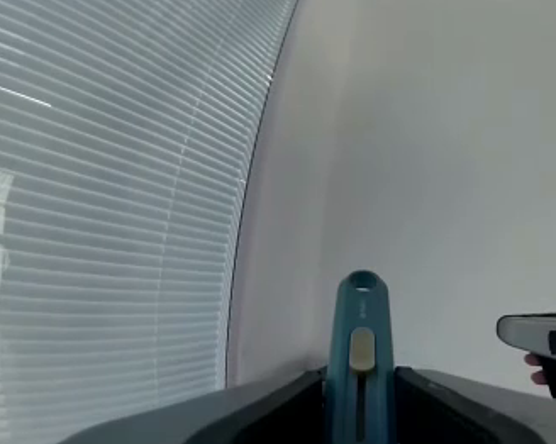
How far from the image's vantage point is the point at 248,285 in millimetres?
599

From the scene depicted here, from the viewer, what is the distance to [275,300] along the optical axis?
65.0 centimetres

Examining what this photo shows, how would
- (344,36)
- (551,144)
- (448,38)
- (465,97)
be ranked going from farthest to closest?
1. (344,36)
2. (448,38)
3. (465,97)
4. (551,144)

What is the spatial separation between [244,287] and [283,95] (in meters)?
0.51

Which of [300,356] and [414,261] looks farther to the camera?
[300,356]

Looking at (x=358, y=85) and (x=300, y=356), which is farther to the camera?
(x=358, y=85)

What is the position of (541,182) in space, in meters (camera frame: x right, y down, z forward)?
(0.580, -0.113, 0.383)

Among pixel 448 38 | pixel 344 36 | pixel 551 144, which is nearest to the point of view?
pixel 551 144

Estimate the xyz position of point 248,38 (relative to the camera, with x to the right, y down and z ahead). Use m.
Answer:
(-0.098, -0.471, 0.613)

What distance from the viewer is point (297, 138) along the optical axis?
716mm

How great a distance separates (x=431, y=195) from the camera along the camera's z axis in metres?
0.57

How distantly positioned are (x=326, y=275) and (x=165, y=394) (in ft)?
1.70

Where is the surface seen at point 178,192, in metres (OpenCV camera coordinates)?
(-0.197, -0.060, 0.521)

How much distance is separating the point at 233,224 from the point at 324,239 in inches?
12.17

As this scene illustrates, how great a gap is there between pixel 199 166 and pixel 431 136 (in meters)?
0.59

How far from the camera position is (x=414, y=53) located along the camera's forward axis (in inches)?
27.49

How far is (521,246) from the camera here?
0.39 m

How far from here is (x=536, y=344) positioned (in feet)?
0.37

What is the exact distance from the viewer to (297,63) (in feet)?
2.33

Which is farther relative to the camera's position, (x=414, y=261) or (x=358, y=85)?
(x=358, y=85)

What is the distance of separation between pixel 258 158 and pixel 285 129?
0.13m

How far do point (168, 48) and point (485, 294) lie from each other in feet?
2.81

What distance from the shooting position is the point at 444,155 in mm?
567
